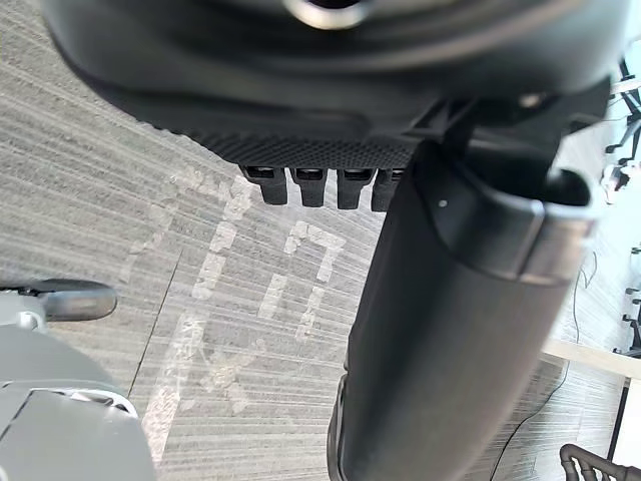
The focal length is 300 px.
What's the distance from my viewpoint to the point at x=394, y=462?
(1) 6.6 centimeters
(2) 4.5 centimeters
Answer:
(1)
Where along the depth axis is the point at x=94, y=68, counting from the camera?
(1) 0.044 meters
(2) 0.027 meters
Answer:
(1)
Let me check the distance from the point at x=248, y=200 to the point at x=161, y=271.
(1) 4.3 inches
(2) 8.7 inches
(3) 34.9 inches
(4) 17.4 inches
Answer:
(2)
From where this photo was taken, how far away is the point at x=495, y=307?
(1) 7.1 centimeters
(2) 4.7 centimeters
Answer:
(2)
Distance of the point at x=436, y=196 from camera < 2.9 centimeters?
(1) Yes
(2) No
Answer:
(2)
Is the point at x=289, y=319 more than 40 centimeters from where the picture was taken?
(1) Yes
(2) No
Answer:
(1)
